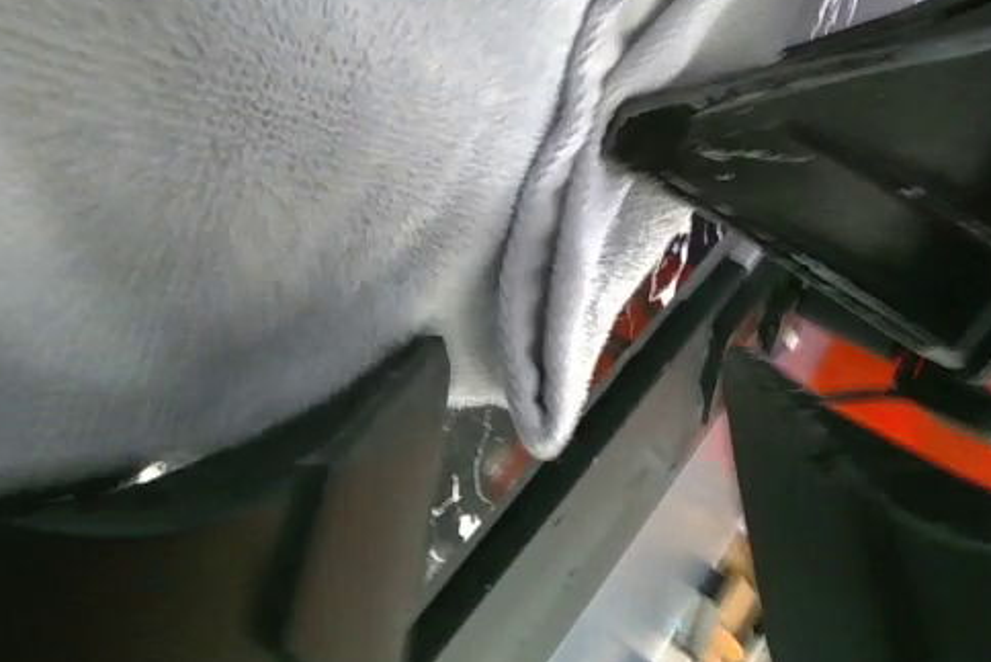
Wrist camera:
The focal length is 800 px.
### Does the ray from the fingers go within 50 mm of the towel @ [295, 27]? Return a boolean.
false

